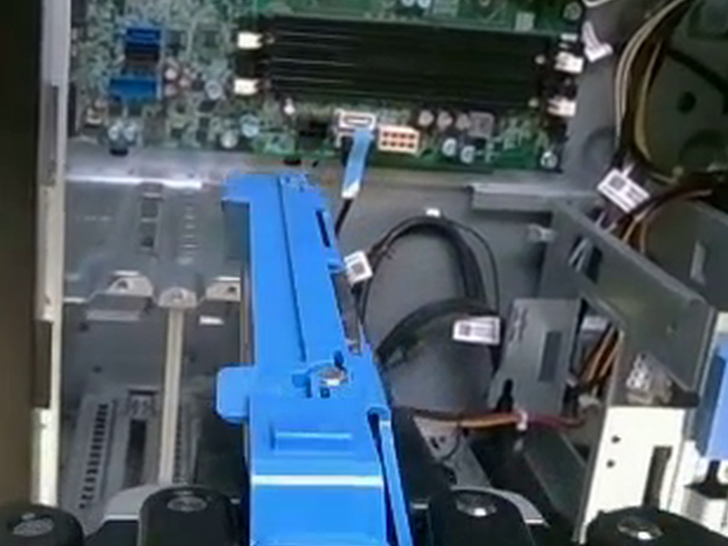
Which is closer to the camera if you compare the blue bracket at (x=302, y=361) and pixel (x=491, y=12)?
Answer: blue bracket at (x=302, y=361)
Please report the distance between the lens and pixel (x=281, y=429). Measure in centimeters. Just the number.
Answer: 13.3
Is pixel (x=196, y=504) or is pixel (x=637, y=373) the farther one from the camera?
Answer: pixel (x=637, y=373)
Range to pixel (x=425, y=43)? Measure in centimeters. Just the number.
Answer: 43.1
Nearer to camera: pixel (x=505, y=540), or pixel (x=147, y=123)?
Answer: pixel (x=505, y=540)
